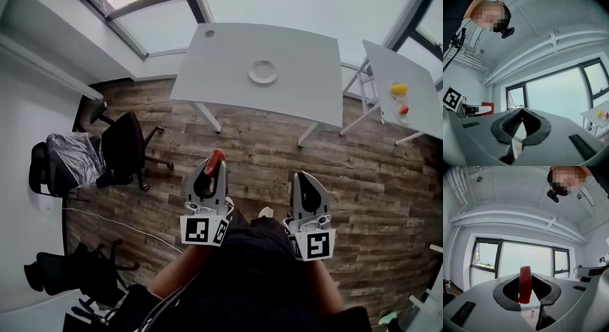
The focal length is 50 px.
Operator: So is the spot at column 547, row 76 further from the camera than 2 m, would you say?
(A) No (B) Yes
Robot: (A)
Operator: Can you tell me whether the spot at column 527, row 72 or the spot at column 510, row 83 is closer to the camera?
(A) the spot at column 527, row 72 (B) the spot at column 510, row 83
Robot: (A)
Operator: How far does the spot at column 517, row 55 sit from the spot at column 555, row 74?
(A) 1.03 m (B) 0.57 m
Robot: (A)
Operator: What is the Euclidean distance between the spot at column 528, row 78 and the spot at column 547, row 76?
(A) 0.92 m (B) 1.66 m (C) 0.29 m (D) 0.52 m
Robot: (D)
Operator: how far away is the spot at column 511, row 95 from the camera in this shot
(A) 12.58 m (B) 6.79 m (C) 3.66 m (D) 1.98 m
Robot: (D)
